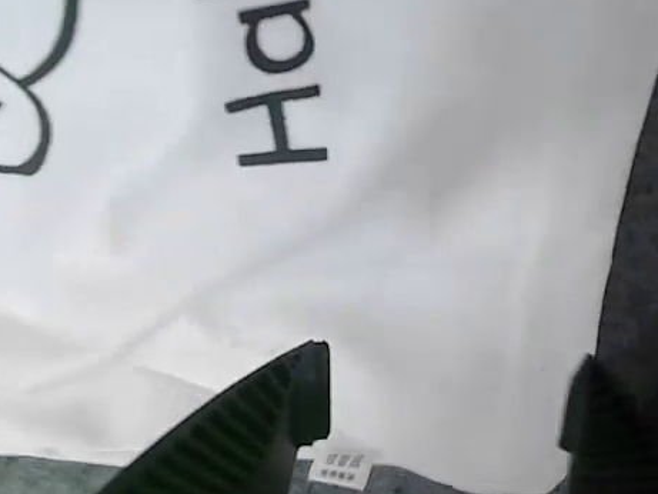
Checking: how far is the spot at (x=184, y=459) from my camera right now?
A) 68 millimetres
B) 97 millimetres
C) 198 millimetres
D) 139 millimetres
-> B
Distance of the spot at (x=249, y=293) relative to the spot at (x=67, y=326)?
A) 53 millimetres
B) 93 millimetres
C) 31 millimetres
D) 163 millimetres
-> A
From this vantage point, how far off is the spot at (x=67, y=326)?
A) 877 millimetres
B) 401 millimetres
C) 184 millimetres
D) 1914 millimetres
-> C
